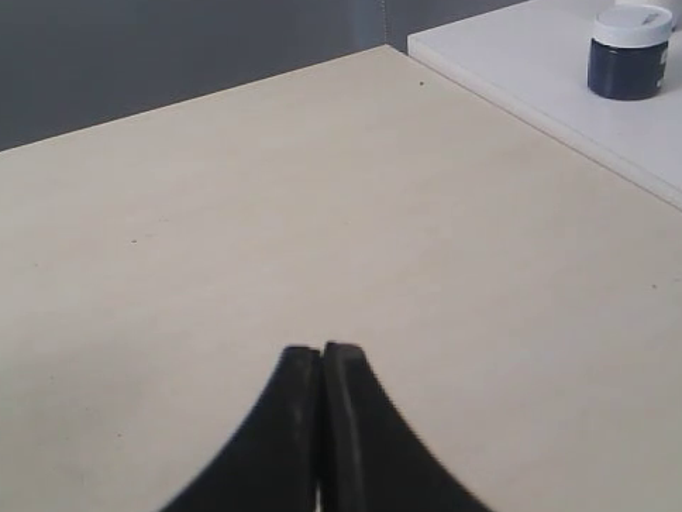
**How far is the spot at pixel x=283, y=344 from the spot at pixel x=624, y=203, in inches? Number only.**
9.4

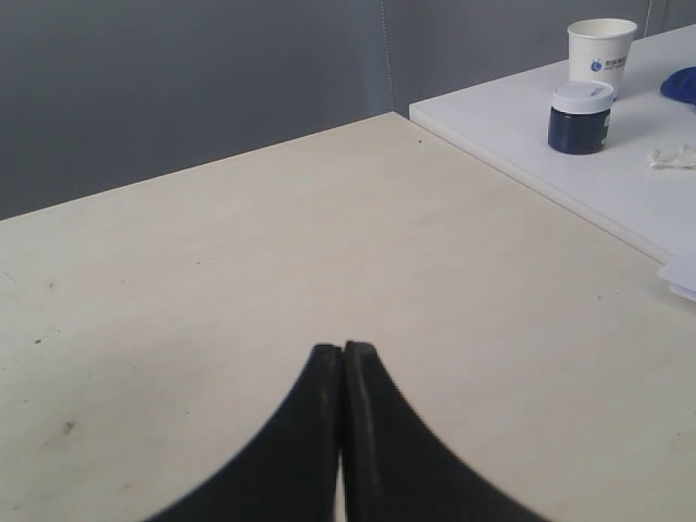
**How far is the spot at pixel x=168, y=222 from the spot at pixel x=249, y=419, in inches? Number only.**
10.7

